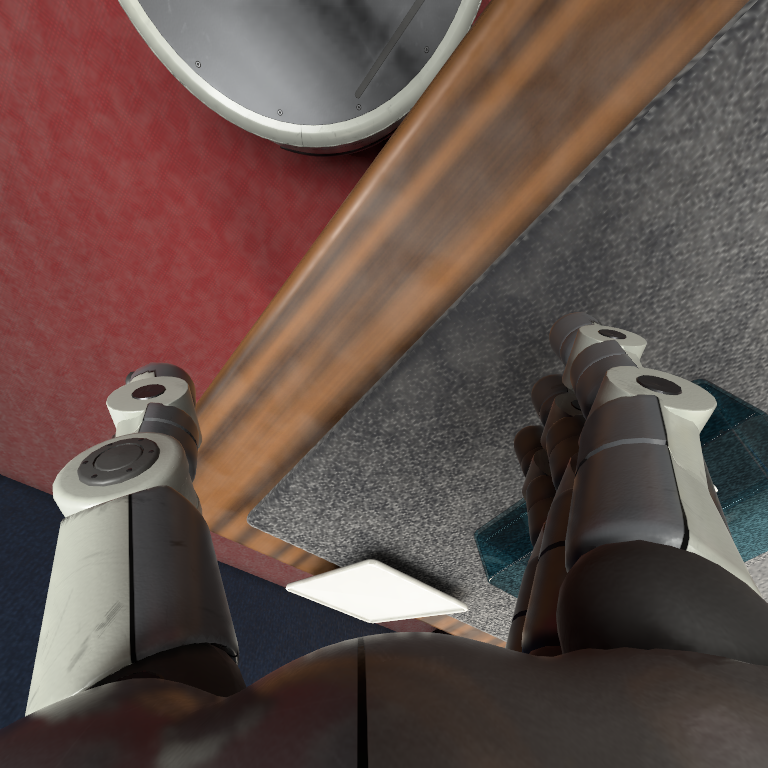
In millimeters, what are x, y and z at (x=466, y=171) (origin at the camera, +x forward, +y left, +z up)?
(257, -62, 160)

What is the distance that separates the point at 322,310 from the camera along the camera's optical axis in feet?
0.997

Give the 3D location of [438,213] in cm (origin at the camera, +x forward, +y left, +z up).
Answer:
(27.0, -4.3, 13.5)

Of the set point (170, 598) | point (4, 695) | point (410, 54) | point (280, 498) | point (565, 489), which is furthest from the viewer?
point (4, 695)

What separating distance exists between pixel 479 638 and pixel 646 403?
0.720 meters

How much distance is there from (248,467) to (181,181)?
81.8cm

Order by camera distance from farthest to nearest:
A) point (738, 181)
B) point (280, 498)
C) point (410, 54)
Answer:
point (410, 54) > point (280, 498) > point (738, 181)

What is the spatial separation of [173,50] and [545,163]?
2.089ft

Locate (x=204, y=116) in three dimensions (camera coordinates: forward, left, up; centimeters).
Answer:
(77.8, 41.0, 61.0)

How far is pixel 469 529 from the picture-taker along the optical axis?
43.1 centimetres

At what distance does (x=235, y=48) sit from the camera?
1.755 feet

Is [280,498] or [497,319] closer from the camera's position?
[497,319]

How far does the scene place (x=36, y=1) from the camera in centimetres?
67.6

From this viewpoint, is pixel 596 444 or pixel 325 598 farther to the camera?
pixel 325 598

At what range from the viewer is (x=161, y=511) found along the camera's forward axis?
7.9 cm

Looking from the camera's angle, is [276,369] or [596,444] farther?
[276,369]

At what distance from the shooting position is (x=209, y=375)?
3.613 feet

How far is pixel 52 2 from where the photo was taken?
0.678 m

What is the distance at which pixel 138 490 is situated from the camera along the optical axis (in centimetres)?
8.3

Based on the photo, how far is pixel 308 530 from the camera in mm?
415

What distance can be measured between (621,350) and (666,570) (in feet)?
0.269

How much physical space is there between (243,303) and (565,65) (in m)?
0.930

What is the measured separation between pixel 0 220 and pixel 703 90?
1.352m
